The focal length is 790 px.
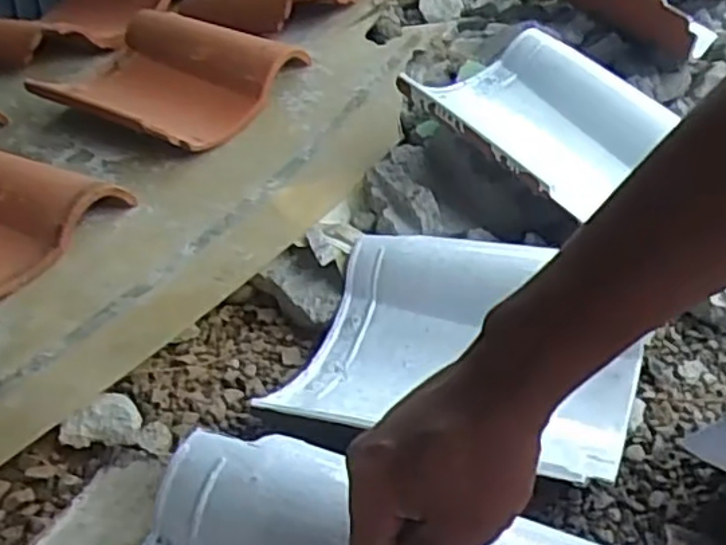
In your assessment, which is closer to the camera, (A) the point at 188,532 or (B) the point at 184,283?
(A) the point at 188,532

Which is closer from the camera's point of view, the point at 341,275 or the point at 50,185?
the point at 341,275

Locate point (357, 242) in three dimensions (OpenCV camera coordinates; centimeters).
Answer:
(-0.6, -3.4, 89.4)

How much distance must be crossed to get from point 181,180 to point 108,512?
601 mm

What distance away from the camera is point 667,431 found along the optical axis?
0.755 meters

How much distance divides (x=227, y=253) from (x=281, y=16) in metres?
0.569

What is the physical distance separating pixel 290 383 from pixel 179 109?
22.12 inches

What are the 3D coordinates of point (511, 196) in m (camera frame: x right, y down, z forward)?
(0.193, -0.098, 1.016)

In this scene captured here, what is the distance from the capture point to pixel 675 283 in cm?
33.1

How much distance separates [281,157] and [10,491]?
581 mm

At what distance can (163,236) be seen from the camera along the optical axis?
0.987 metres

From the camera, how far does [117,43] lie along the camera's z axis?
1393 mm

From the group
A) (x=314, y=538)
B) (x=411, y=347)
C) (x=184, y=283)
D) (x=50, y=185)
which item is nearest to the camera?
(x=314, y=538)

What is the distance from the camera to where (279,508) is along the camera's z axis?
483mm

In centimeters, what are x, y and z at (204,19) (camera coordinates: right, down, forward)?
(-26.7, -42.6, 132.0)

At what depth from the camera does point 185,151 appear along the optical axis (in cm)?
113.4

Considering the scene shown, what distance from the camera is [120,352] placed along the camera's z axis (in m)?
0.805

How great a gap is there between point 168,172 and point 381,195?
0.323 meters

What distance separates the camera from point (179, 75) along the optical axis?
127.8 centimetres

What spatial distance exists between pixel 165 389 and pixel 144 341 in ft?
0.183

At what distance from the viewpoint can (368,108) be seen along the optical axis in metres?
1.203

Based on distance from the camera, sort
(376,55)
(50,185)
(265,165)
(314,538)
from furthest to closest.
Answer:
(376,55) → (265,165) → (50,185) → (314,538)

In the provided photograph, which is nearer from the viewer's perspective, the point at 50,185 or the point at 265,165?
the point at 50,185
